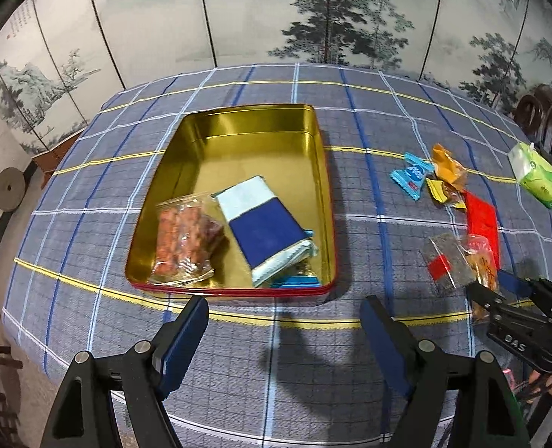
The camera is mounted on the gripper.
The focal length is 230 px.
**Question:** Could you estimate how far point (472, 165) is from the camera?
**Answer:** 278mm.

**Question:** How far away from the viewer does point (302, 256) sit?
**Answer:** 178mm.

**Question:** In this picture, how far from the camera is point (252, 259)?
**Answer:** 181mm.

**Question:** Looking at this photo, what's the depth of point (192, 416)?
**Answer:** 142mm.

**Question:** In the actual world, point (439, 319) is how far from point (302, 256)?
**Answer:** 153mm.

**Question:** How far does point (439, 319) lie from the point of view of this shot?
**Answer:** 172mm.

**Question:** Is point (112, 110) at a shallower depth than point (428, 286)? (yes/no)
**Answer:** No.

